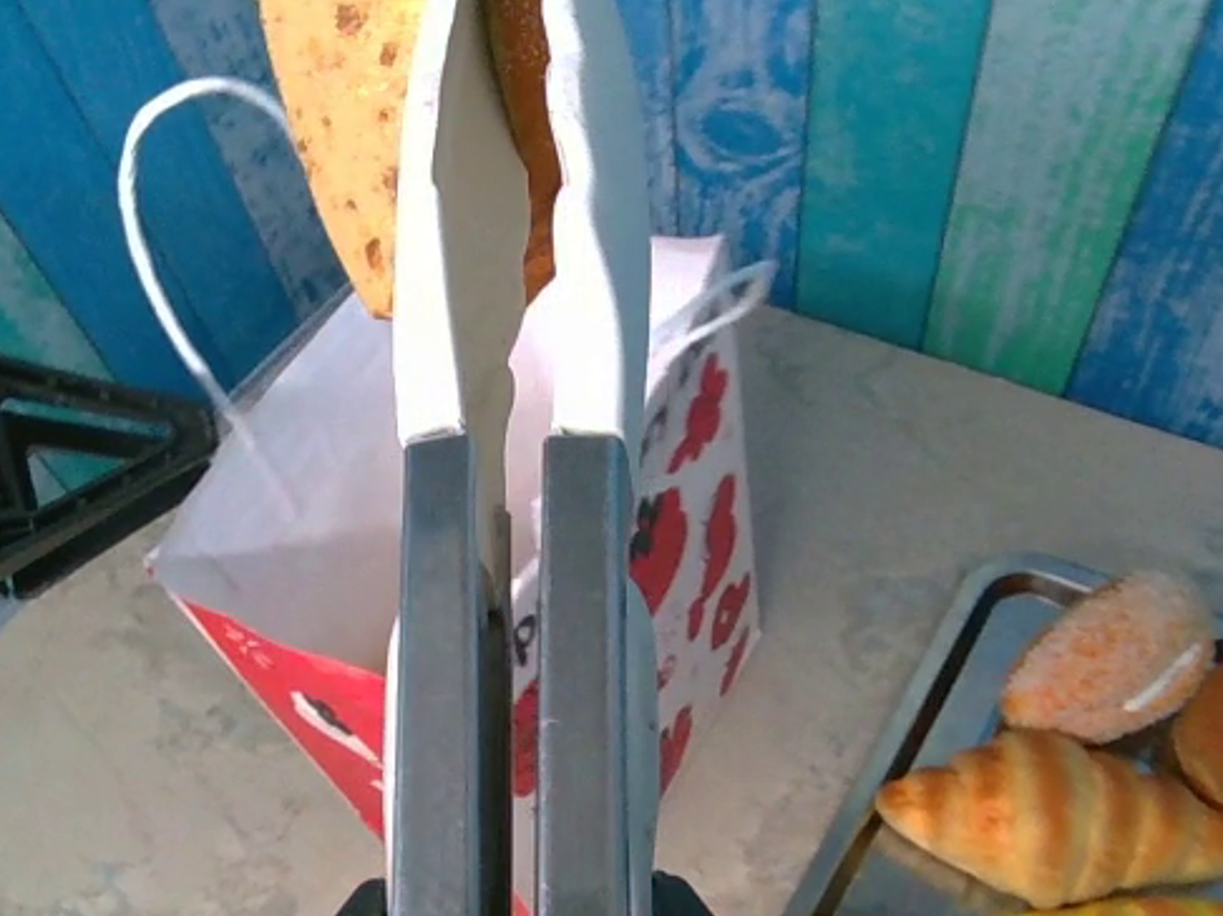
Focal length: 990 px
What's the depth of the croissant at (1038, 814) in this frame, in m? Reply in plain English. In camera coordinates, the croissant at (1038, 814) has a depth of 0.423 meters.
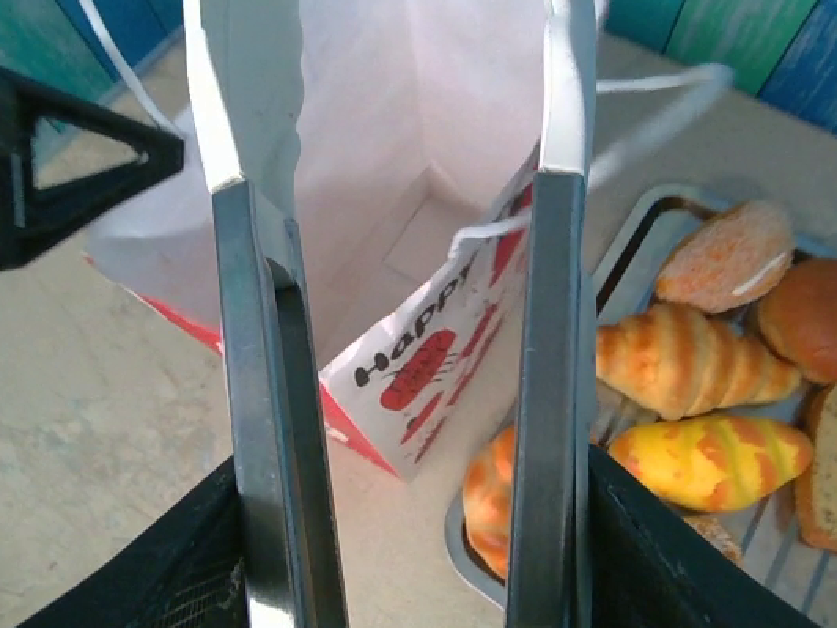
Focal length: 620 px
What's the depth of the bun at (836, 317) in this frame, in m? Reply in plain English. In camera coordinates, the bun at (836, 317) has a depth of 0.417 meters.
